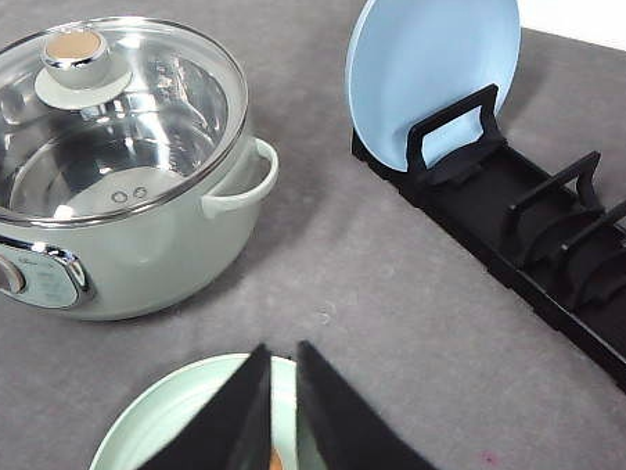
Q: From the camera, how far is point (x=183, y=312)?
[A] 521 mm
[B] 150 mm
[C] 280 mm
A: A
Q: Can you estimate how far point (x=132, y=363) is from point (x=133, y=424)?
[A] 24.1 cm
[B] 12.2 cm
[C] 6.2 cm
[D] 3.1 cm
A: C
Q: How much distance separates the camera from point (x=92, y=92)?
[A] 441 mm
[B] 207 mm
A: A
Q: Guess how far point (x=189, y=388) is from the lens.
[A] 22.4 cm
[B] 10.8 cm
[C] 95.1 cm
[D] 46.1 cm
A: D
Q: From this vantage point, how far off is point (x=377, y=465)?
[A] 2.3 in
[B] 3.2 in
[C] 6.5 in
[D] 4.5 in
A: B
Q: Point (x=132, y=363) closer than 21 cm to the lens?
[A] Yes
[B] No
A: B
